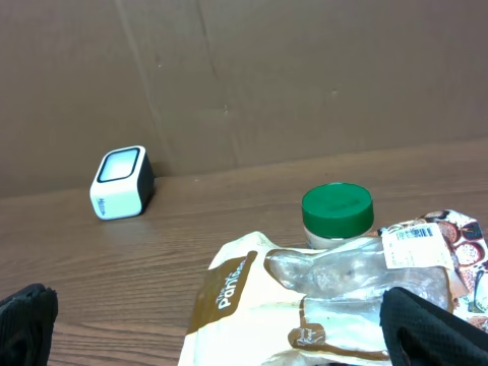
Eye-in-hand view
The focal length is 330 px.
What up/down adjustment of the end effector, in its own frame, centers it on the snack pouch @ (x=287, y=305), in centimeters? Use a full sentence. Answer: For the arm to point straight at the snack pouch @ (x=287, y=305), its up/down shift in the gripper's frame is 10.1 centimeters down.
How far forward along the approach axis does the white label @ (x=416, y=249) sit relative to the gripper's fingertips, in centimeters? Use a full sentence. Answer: The white label @ (x=416, y=249) lies ahead of the gripper tips, along the gripper axis, by 12.1 centimeters.
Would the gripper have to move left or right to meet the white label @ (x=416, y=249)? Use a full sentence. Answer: To line up with the white label @ (x=416, y=249), the gripper must shift right.
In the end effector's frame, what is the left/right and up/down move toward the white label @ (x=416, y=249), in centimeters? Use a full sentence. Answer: The in-plane displacement from the gripper axis to the white label @ (x=416, y=249) amounts to 13.5 centimeters to the right and 6.9 centimeters down.
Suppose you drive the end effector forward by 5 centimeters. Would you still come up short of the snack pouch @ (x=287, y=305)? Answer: Yes
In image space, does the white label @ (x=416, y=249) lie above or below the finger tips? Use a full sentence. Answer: The white label @ (x=416, y=249) appears above the finger tips in the image.
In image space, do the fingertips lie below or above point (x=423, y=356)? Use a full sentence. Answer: The fingertips appear above point (x=423, y=356) in the image.
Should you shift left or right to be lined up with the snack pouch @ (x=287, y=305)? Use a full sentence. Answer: The snack pouch @ (x=287, y=305) lies to the gripper's right.
